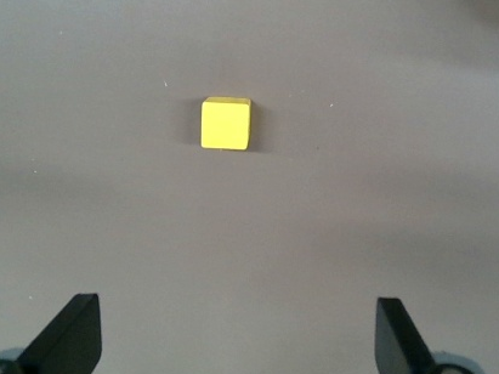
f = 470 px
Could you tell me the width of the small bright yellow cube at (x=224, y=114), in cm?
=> 5.0 centimeters
